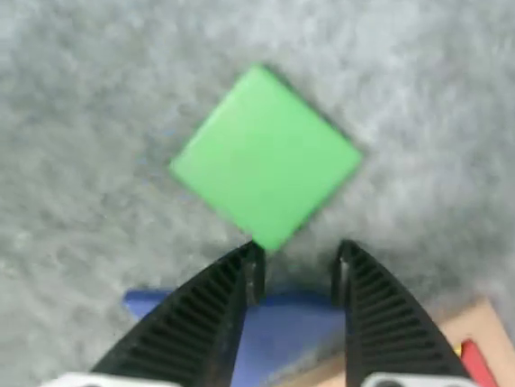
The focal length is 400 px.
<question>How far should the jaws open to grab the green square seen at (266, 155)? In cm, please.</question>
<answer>3.5</answer>
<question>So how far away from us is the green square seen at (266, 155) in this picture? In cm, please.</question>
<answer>9.7</answer>
